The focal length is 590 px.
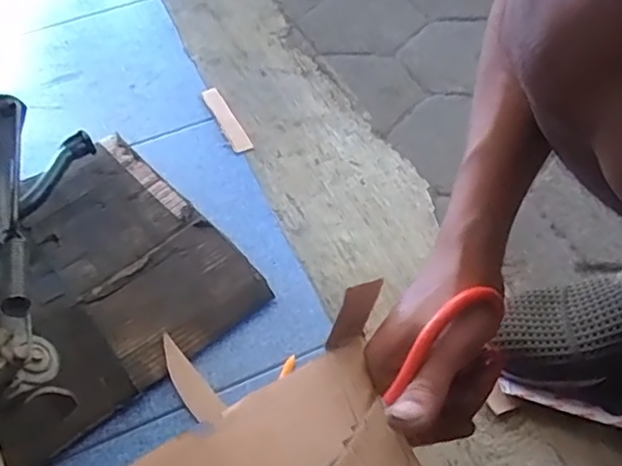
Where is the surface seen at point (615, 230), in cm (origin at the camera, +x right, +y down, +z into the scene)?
(34.6, -0.3, 65.7)

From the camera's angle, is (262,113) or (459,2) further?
(459,2)

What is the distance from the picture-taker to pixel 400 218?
693 mm

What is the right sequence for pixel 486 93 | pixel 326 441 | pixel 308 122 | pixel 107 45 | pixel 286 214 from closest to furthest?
pixel 326 441 → pixel 486 93 → pixel 286 214 → pixel 308 122 → pixel 107 45

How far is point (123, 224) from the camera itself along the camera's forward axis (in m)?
0.69

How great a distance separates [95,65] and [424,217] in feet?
1.97

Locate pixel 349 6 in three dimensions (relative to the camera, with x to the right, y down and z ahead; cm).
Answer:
(6.8, -40.4, 105.4)

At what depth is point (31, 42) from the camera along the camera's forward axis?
103.2 cm

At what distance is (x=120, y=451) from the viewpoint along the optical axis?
52.5 cm

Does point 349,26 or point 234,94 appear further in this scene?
point 349,26

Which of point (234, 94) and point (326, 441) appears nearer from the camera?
point (326, 441)

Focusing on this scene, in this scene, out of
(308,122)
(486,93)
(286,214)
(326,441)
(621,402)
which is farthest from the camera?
(308,122)

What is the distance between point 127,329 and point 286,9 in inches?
27.56

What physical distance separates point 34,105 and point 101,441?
57.6cm

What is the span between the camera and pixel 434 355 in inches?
12.60

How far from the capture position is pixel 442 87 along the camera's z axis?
869 millimetres

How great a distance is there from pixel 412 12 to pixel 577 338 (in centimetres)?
69.3

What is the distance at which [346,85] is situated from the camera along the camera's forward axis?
0.89m

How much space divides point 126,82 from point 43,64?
6.53 inches

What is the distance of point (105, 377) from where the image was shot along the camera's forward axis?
1.834 feet

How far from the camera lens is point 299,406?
0.35 metres

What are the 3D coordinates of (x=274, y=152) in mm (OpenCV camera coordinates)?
(-46, -104, 768)

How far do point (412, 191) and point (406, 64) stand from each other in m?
0.29
